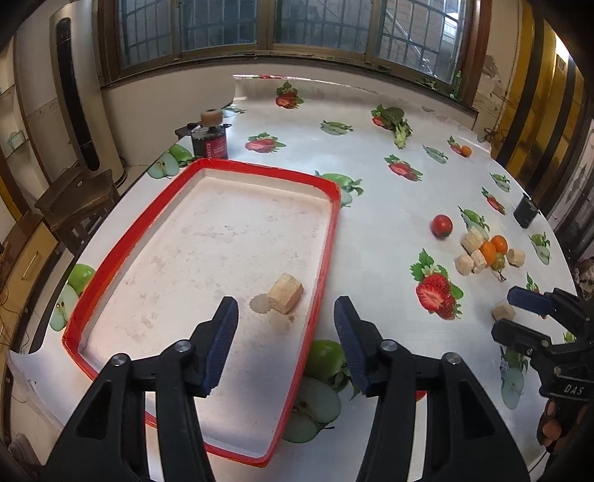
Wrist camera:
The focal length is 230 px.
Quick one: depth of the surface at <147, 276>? I'd say 20.4 cm.
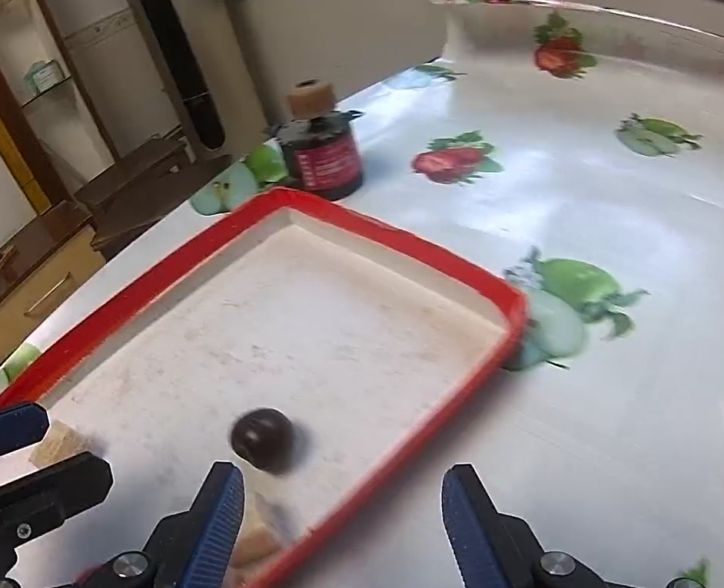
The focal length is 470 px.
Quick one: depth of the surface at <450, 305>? I'd say 24.8 cm.
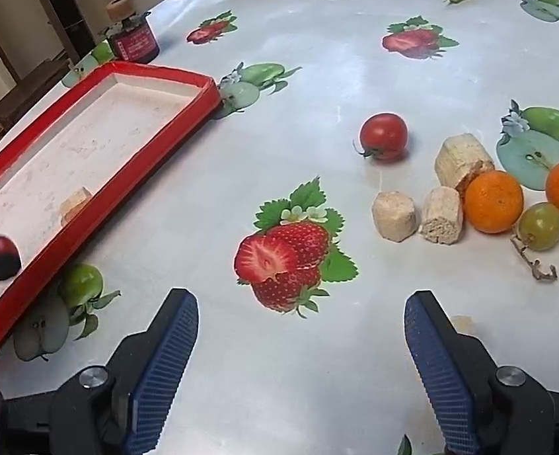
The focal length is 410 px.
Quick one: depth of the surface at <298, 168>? I'd say 28.3 cm.
